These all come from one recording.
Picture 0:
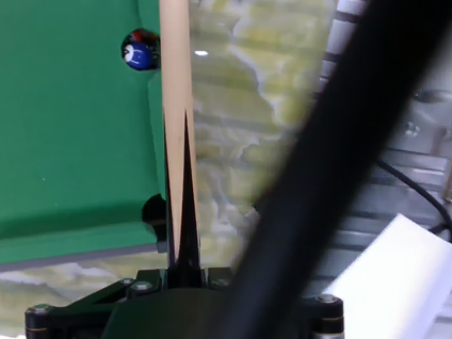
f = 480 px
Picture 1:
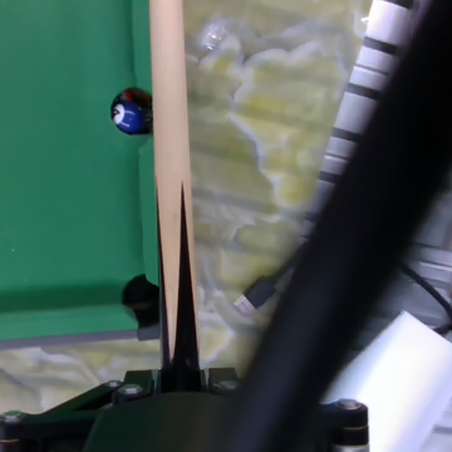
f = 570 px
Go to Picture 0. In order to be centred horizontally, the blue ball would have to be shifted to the right.
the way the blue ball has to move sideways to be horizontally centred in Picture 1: right.
